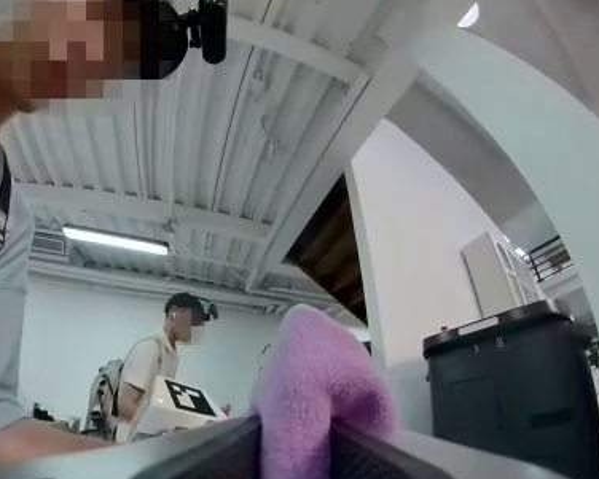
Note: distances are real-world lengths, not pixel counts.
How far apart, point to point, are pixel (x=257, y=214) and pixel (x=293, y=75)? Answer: around 1.33 meters
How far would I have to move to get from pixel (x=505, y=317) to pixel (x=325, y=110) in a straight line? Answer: around 1.64 meters
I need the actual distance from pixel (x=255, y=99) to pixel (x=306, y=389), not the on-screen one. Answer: around 1.84 meters
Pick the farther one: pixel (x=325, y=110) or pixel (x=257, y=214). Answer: pixel (x=257, y=214)
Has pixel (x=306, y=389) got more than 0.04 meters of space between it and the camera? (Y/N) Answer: Y
